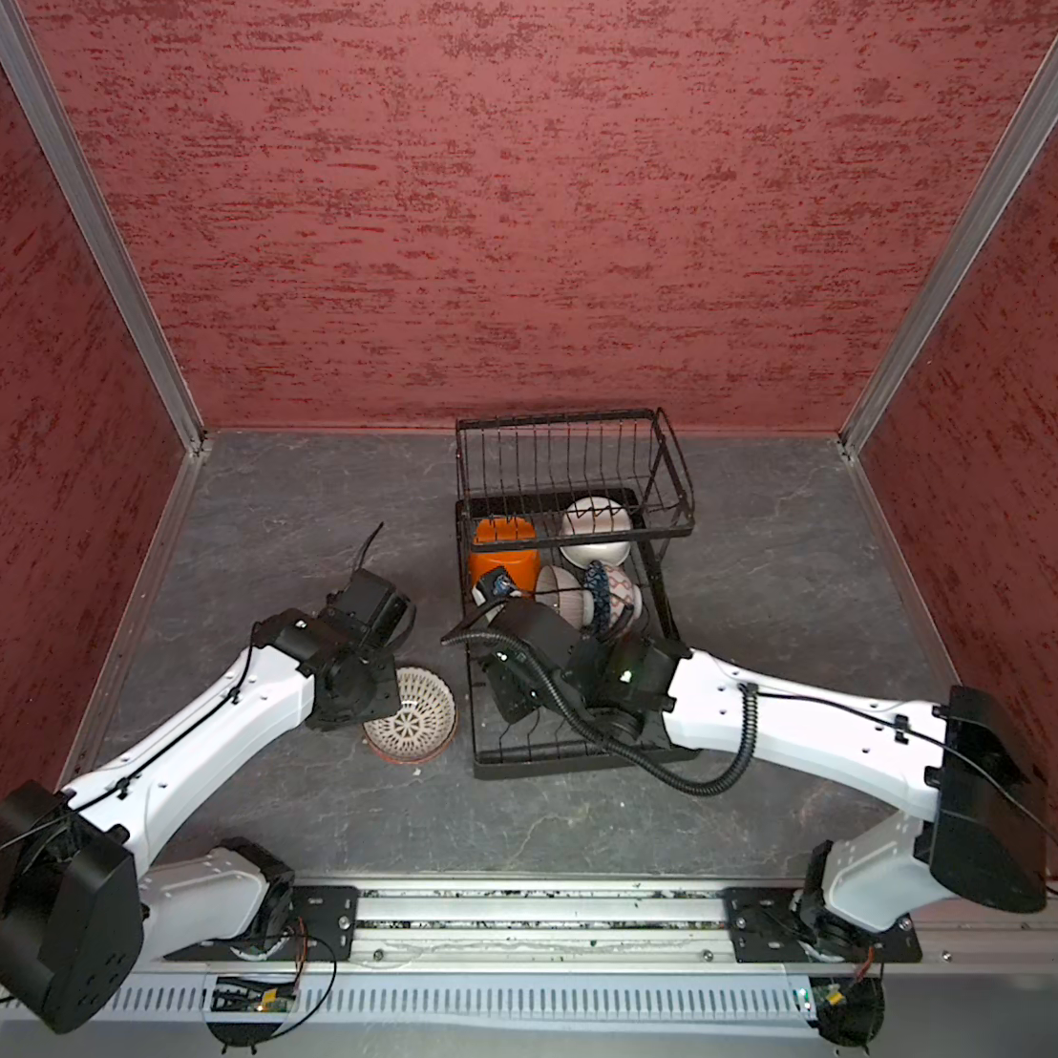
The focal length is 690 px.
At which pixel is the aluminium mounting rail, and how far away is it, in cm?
(399, 925), 76.4 cm
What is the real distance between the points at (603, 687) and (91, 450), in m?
0.799
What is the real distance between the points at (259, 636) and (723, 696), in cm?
37.3
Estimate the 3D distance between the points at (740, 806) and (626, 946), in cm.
21.3
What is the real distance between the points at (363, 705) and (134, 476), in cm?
62.1
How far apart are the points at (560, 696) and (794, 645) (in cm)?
55.4
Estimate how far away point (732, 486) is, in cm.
117.7
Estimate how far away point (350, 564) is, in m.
1.063
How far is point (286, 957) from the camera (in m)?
0.724
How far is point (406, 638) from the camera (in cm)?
71.7
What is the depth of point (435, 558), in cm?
107.2
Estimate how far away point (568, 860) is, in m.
0.799
